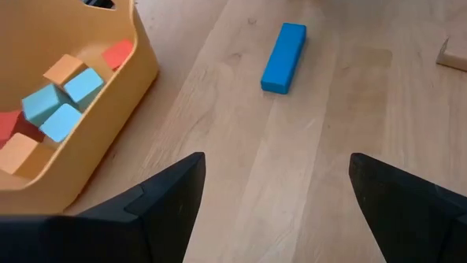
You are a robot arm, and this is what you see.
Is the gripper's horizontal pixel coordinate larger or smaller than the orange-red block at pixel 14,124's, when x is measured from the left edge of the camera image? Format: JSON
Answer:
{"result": "larger"}
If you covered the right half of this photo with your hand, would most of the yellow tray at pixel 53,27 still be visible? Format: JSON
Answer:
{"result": "yes"}
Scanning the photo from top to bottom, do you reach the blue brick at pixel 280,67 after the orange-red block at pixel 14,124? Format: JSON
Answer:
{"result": "no"}
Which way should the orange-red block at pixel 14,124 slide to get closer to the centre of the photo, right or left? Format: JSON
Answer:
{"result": "right"}
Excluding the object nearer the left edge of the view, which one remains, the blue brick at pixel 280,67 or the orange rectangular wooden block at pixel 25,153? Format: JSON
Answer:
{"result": "the blue brick"}
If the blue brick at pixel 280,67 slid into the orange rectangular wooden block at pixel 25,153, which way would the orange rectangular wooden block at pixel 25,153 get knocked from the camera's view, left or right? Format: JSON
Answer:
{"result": "left"}
